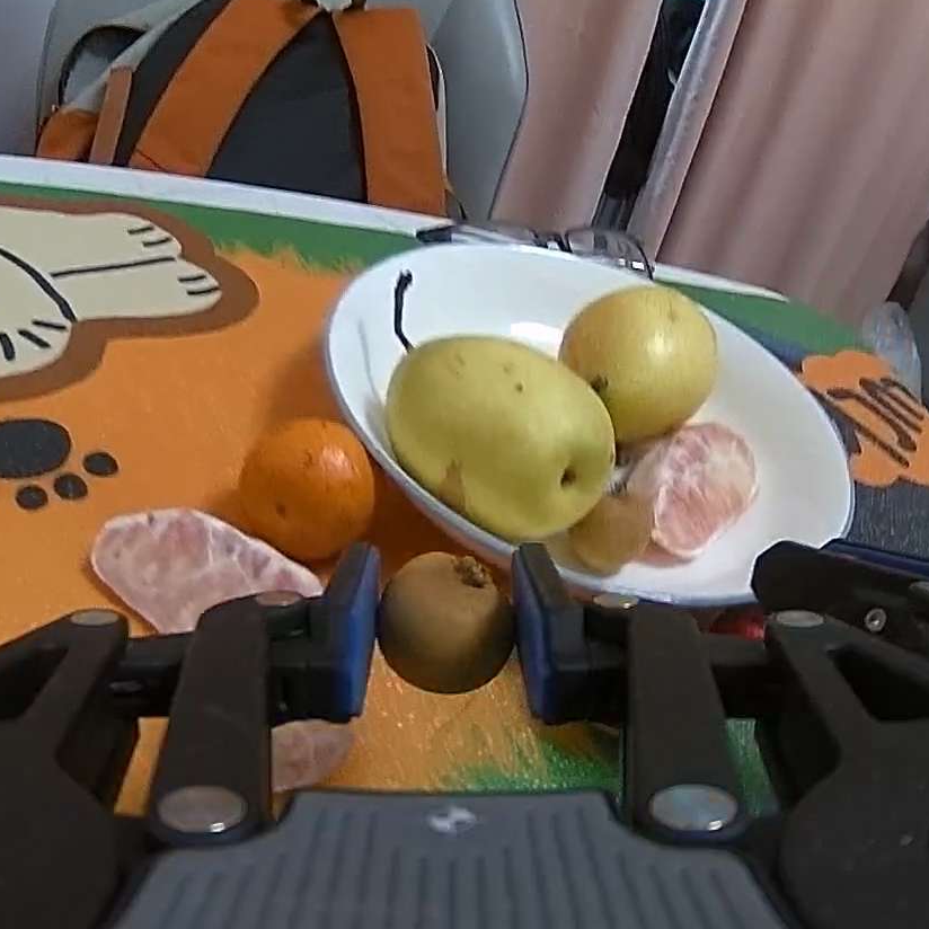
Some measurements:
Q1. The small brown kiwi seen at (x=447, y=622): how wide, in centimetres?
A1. 2.1 cm

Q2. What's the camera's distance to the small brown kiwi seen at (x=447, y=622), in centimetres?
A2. 12.7 cm

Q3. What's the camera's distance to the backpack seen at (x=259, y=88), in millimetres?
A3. 664 mm

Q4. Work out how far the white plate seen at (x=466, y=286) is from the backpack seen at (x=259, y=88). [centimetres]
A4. 39.9 cm

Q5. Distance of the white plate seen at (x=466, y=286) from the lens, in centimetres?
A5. 35.9 cm

